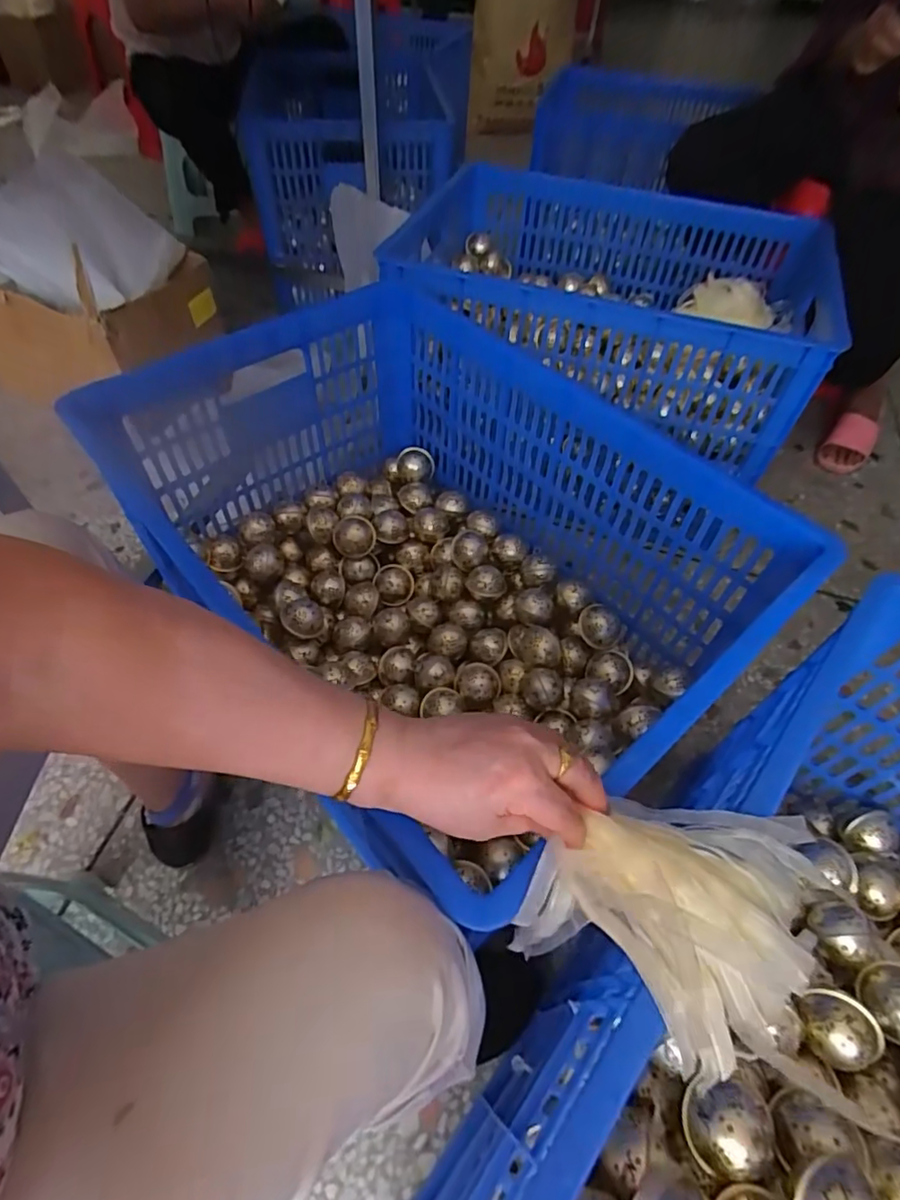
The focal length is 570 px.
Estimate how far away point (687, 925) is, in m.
0.309
